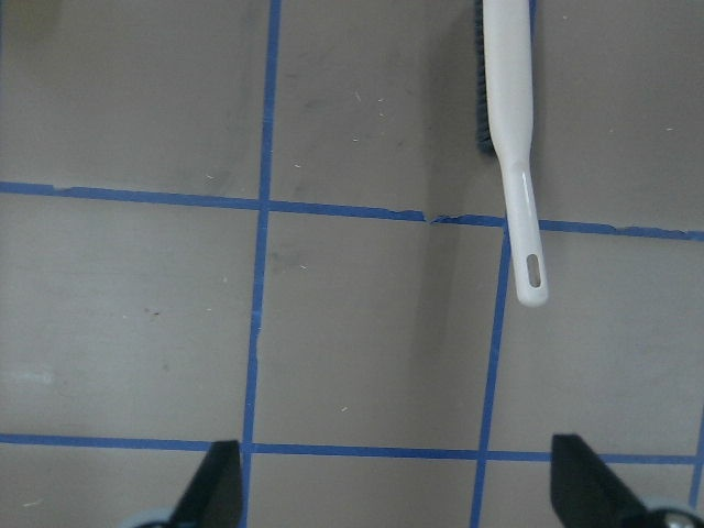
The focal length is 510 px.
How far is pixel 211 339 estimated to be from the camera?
489mm

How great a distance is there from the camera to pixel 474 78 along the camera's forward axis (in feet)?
1.58

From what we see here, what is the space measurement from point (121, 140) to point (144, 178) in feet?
0.13

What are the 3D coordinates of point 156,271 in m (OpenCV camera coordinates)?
(-0.184, 0.005, 0.478)

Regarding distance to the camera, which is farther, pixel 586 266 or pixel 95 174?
pixel 586 266

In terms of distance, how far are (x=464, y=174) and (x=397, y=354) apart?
18.7cm

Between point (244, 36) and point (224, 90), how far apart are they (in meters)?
0.05

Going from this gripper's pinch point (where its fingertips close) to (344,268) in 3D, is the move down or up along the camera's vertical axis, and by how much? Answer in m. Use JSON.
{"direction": "up", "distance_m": 0.055}

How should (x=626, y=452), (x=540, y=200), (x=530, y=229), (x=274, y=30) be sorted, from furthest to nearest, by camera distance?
(x=626, y=452) > (x=540, y=200) > (x=274, y=30) > (x=530, y=229)

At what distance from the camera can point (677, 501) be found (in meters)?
0.55

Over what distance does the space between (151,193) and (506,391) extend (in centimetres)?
39.5

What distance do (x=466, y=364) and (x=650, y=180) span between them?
25.7cm

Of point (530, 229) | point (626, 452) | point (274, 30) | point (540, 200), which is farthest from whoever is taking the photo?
point (626, 452)

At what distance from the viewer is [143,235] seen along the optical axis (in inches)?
18.64

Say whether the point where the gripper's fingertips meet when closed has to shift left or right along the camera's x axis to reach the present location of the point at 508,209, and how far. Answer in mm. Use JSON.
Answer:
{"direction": "right", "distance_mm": 119}

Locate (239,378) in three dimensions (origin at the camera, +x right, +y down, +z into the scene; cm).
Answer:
(-11.1, 11.0, 49.5)

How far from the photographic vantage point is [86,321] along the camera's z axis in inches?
18.82

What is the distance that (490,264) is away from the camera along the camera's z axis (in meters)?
0.50

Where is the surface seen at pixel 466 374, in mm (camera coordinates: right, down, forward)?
(114, 109, 512)

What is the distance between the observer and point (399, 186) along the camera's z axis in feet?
1.60

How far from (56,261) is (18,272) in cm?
3.6

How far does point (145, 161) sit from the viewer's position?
466 mm

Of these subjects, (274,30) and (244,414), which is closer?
(274,30)

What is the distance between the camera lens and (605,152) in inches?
19.59

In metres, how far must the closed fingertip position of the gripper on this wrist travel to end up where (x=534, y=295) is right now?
0.29

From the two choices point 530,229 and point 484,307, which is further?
point 484,307

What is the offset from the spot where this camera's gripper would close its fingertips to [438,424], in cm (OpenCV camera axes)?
(7.4, 10.2, 35.5)
